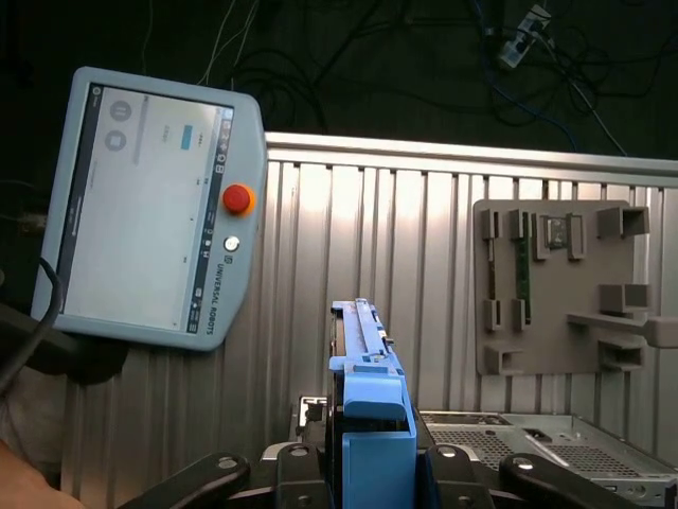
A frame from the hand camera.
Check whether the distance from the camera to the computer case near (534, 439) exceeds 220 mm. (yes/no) Yes.
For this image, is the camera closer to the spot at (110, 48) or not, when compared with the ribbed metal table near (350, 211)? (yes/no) No.
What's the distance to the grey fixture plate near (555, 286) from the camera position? 52 cm.
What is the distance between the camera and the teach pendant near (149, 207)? 47 cm.
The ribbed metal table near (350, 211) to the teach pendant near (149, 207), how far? 23 cm.
